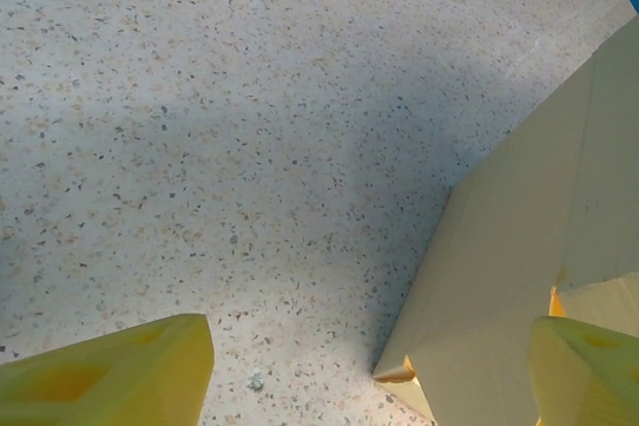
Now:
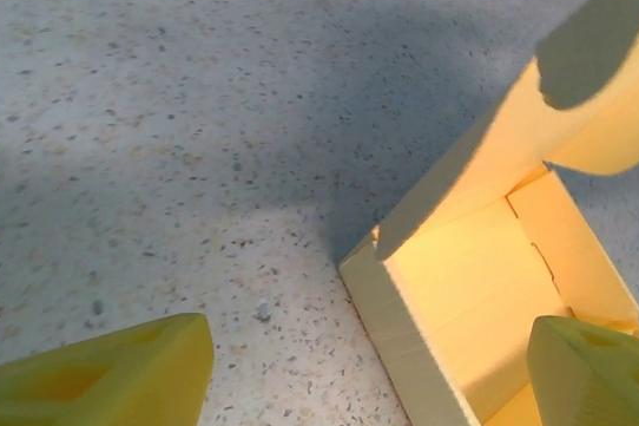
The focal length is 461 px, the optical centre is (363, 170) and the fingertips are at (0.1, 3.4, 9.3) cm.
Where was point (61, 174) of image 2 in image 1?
[73, 261]
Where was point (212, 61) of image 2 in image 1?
[211, 135]
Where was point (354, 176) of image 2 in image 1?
[346, 238]
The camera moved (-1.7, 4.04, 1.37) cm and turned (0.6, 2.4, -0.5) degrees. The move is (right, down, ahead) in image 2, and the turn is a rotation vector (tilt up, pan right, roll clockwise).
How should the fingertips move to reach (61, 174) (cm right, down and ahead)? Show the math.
Same point in image 1: (73, 261)
Lens distortion: small
With the camera's turn undone = (73, 261) rotated by (-0.6, -2.4, 0.5) degrees = (44, 266)
Disparity in y = 266 − 174 = 92 px
Pixels from centre = 266 − 170 = 96 px
Depth = (focal length × move down − pixels from centre × move ahead) ÷ disparity = (461 × 4.04 − 96 × 1.37) ÷ 92 = (1862.44 − 131.52) ÷ 92 = 1730.92 ÷ 92 = 18.8 cm
Right of the camera ≈ -12.5 cm
Down from the camera ≈ 0.1 cm
Offset = (right, down, depth) − fingertips = (-12.5, 0.1, 18.8) − (0.1, 3.4, 9.3) = (-12.6, -3.3, 9.5) cm
Would the fingertips close on that exact spot? no
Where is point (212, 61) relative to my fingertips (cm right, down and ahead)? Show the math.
Same point in image 1: (211, 135)
Lens distortion: small
With the camera's turn undone = (211, 135) rotated by (-0.6, -2.4, 0.5) degrees = (190, 138)
Disparity in y = 138 − 61 = 77 px
Pixels from centre = 138 − 170 = -32 px
Depth = (focal length × move down − pixels from centre × move ahead) ÷ disparity = (461 × 4.04 − (-32) × 1.37) ÷ 77 = (1862.44 − (-43.84)) ÷ 77 = 1906.28 ÷ 77 = 24.8 cm
Right of the camera = (x − centre x) × depth ÷ focal length = (212 − 363) × 24.8 ÷ 461 = -8.1 cm
Down from the camera = (y − centre y) × depth ÷ focal length = (61 − 170) × 24.8 ÷ 461 = -5.9 cm
Offset = (right, down, depth) − fingertips = (-8.1, -5.9, 24.8) − (0.1, 3.4, 9.3) = (-8.2, -9.3, 15.5) cm
Would the fingertips close on that exact spot? no
